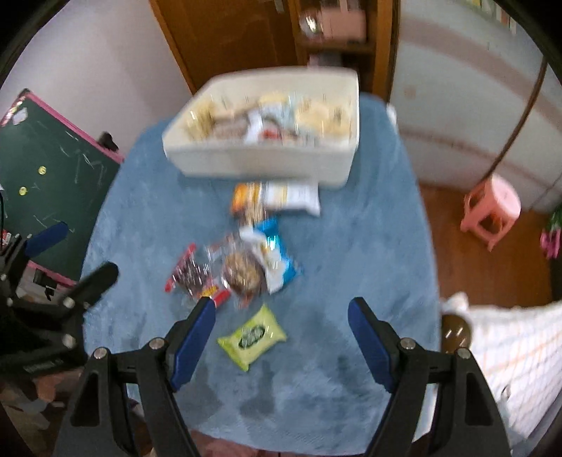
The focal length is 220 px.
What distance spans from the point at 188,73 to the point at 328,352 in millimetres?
1816

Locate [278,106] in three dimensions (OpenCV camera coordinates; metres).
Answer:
(-0.005, -0.243, 0.331)

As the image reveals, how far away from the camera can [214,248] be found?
290mm

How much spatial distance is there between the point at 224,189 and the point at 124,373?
30.8 cm

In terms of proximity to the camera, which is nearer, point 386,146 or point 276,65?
point 386,146

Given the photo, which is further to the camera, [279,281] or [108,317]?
[108,317]

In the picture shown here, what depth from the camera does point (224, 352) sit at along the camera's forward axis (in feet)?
0.76

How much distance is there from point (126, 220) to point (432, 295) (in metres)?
0.53

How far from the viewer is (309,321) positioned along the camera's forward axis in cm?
23.5

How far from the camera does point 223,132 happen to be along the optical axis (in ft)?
1.12

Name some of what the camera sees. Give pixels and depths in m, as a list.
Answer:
- orange-and-white packet [277, 196]: 0.285 m
- blue table [351, 281]: 0.245 m
- round cookie [241, 274]: 0.245 m
- blue-and-white packet [274, 256]: 0.242 m
- white bin [267, 162]: 0.278 m
- green packet [251, 335]: 0.225 m

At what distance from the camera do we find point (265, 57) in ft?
3.33

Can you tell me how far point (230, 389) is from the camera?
21.2 cm

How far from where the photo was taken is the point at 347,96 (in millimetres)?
346

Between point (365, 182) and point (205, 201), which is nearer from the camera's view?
point (365, 182)

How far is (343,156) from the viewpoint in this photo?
234 millimetres

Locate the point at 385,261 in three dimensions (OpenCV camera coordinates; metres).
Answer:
(0.130, 0.025, 0.247)

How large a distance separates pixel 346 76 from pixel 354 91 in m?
0.06
